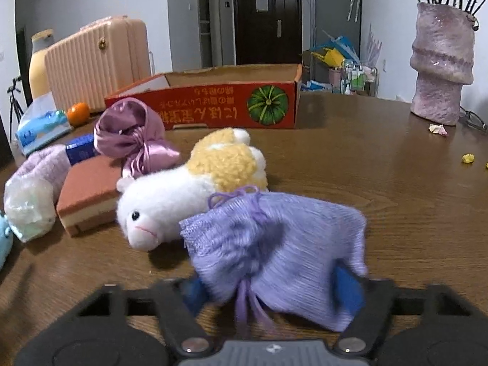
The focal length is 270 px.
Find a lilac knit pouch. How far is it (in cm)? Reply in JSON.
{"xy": [278, 243], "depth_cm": 12.9}
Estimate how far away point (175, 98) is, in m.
0.36
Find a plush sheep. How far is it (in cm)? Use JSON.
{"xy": [188, 192], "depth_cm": 17.2}
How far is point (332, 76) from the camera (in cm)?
249.6
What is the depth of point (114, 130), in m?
0.23
